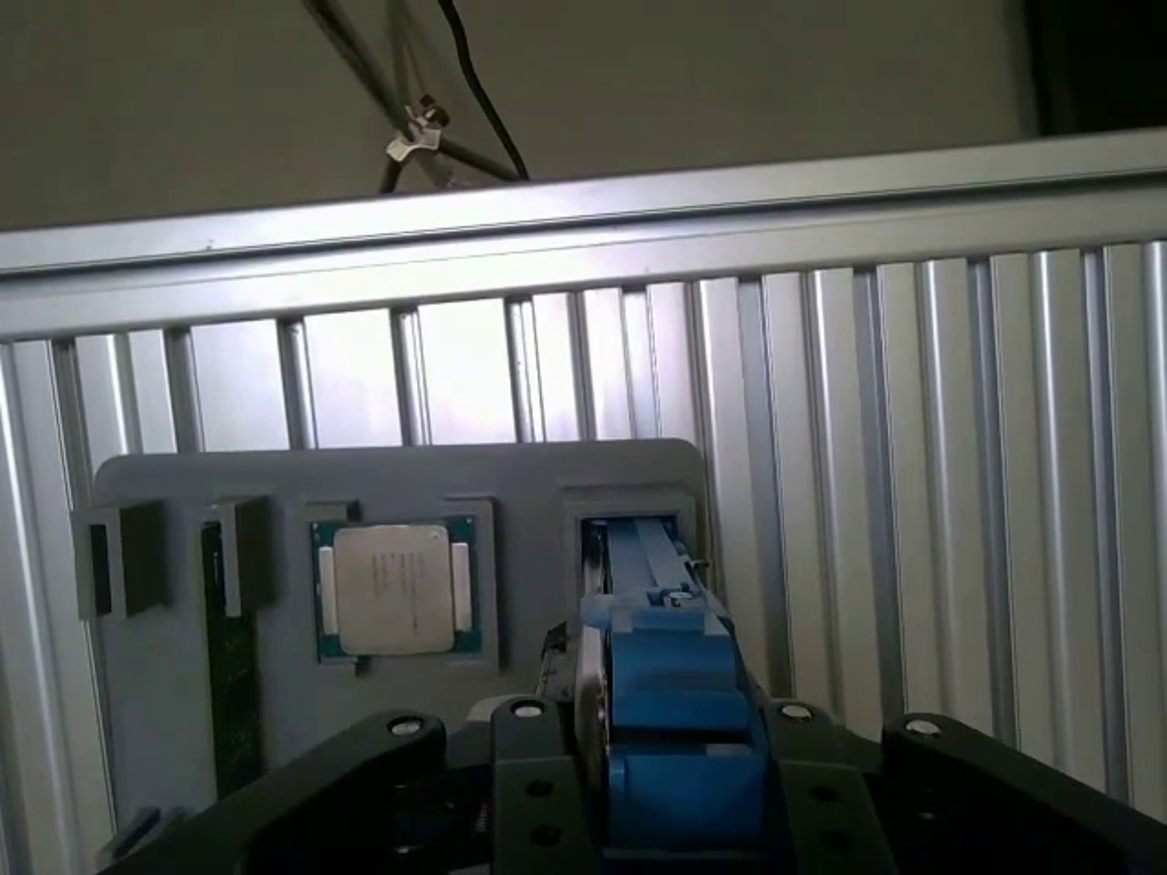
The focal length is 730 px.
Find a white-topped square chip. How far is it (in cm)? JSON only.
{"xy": [391, 587], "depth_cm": 23.0}
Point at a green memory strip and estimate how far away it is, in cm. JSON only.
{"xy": [234, 675], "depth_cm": 23.1}
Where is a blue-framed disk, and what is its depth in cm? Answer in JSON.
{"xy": [664, 691], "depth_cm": 11.0}
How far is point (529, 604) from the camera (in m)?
0.242
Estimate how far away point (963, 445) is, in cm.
25.3
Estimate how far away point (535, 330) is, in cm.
24.9
